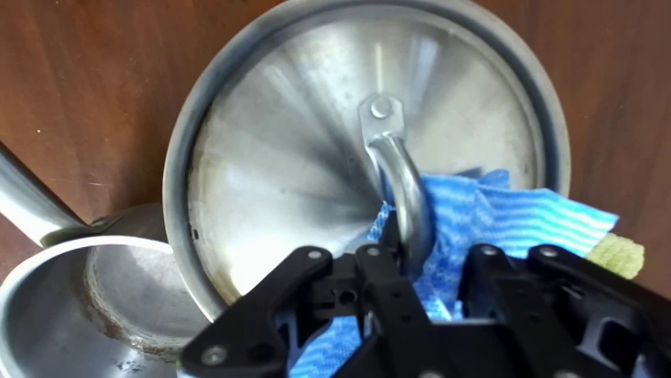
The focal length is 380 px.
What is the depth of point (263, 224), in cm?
18.6
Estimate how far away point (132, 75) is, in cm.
25.0
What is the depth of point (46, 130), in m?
0.259
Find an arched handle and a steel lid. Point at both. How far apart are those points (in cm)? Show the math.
Arched handle: pixel (412, 210), depth ≈ 14.2 cm
Steel lid: pixel (272, 172), depth ≈ 17.9 cm
Offset across the image ≈ 6.0 cm
Depth offset = 17.9 − 14.2 = 3.7 cm
Total distance = √(offset across the image² + depth offset²) = √(6.0² + 3.7²) = 7.0 cm
